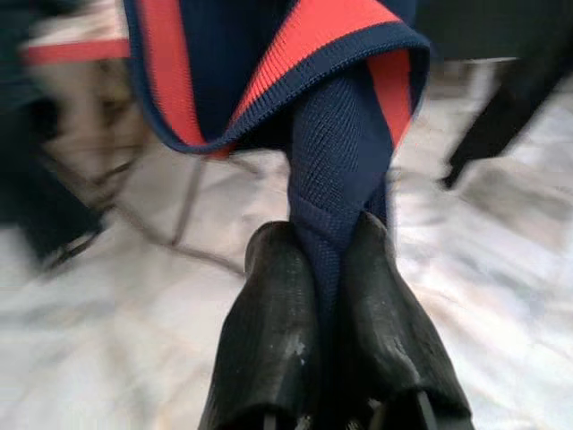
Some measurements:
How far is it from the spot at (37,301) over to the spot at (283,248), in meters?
1.105 m
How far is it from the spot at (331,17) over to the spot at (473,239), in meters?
1.066 m
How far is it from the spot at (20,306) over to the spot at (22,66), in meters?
0.794 m
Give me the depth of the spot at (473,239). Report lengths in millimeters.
1004 mm
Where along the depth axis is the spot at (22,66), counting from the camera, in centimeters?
37.2 cm
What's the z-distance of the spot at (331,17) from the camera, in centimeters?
7.4 cm
